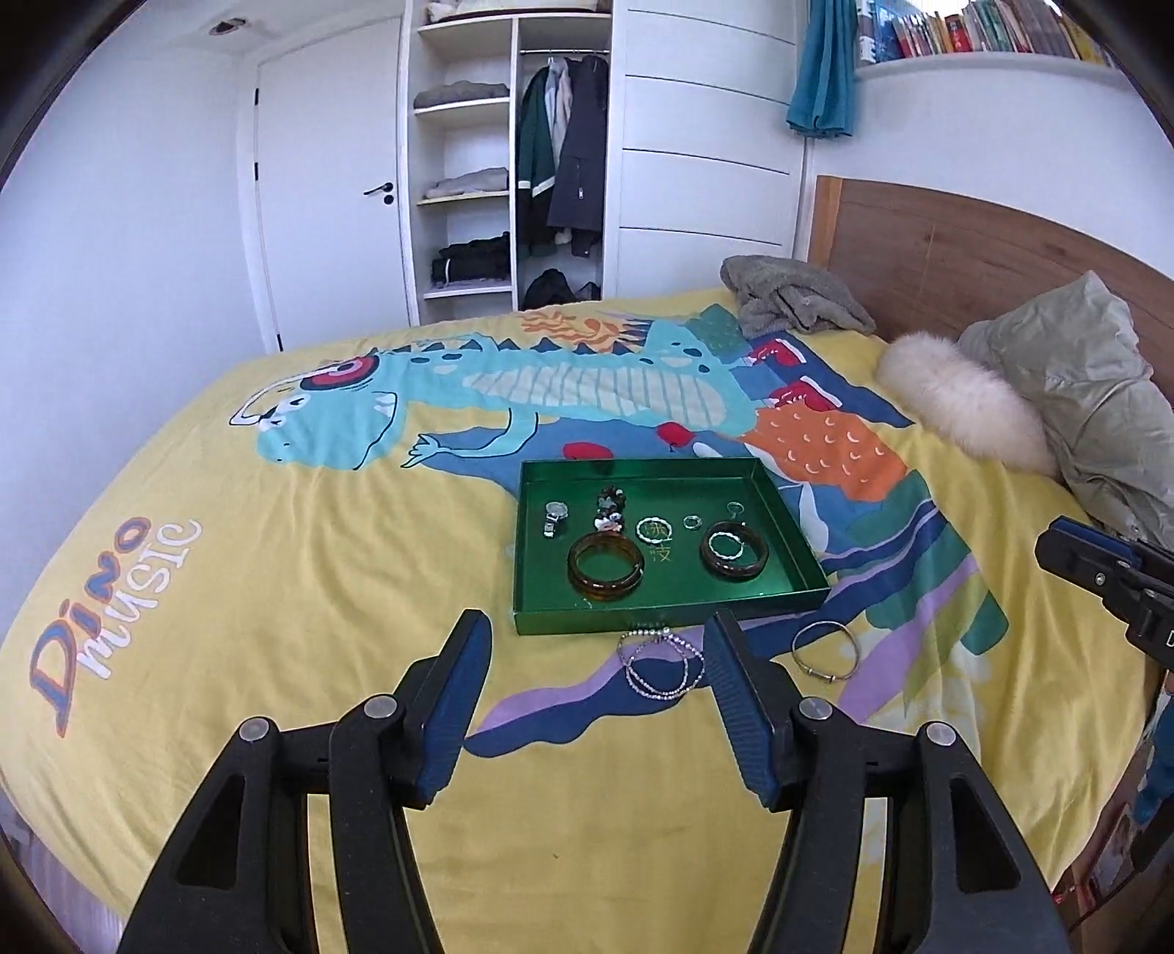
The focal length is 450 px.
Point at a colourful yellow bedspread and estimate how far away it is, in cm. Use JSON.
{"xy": [303, 534], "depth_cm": 45.6}
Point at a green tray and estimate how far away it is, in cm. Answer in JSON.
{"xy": [679, 591], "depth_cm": 42.8}
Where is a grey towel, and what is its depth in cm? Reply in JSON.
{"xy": [780, 293], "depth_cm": 82.8}
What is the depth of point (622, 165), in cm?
123.1
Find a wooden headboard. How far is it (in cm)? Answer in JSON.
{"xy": [939, 263], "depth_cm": 71.4}
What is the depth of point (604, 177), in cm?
127.3
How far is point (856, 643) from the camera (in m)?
0.369
